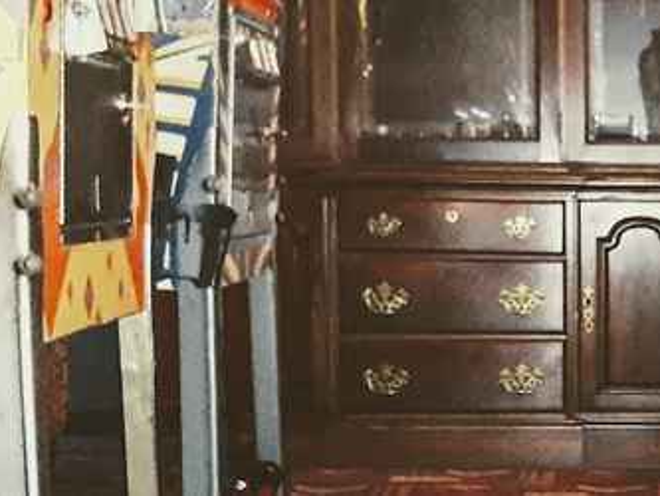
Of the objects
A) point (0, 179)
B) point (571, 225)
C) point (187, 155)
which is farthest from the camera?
point (571, 225)

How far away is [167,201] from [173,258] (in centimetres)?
7

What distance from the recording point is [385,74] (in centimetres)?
398

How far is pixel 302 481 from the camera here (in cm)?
369

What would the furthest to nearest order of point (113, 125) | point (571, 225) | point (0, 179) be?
point (571, 225), point (113, 125), point (0, 179)

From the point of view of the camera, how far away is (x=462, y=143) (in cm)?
393

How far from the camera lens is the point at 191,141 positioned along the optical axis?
86.0 inches

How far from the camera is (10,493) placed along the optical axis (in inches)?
59.7

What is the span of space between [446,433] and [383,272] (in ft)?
1.25

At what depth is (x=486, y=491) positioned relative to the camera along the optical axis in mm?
3554

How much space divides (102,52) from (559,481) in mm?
2140

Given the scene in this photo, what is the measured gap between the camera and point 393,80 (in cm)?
398

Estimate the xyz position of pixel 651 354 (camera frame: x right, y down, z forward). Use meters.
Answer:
(0.71, 0.23, 3.78)

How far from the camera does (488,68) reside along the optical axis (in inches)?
156

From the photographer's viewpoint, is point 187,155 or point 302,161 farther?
point 302,161

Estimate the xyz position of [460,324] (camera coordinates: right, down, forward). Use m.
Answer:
(0.29, 0.17, 3.80)

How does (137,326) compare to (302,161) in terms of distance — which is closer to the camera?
(137,326)

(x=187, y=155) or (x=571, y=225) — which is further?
(x=571, y=225)

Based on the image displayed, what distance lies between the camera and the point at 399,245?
12.4 feet

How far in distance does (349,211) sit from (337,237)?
0.21ft

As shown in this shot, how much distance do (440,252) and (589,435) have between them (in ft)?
1.70

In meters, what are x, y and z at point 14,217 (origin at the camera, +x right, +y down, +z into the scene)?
(-0.27, -0.03, 1.50)

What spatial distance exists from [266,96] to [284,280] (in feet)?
4.41
